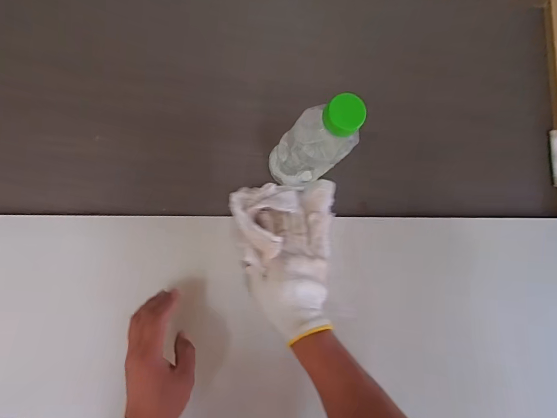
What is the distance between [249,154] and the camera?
57.2 centimetres

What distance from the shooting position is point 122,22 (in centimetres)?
58.6

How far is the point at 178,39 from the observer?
2.137 feet

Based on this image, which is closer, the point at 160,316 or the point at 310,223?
the point at 160,316

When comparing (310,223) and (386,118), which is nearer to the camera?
(310,223)

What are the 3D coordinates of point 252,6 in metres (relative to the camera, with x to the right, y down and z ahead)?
(-0.054, -0.397, 0.672)

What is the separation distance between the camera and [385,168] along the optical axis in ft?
2.06

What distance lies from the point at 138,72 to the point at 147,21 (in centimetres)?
9.1

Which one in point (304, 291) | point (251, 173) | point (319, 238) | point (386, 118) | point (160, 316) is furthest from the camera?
point (386, 118)

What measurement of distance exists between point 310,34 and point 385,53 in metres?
0.15

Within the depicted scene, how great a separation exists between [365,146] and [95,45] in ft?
1.69

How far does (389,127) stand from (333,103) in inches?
12.73

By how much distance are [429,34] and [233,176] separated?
40.0cm

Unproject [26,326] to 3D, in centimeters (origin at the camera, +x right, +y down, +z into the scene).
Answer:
(-70.4, 33.0, 86.4)

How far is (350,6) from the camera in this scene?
65.0 cm

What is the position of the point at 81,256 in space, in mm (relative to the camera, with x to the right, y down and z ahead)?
(-632, 152, 1014)

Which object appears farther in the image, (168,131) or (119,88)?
(168,131)

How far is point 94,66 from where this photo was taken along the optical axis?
1.860 feet

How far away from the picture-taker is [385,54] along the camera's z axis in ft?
2.08

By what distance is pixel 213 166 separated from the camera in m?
0.57

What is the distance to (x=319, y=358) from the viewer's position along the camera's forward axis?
400mm

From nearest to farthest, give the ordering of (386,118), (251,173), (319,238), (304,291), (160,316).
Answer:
(160,316)
(304,291)
(319,238)
(251,173)
(386,118)

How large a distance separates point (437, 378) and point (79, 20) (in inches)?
52.33
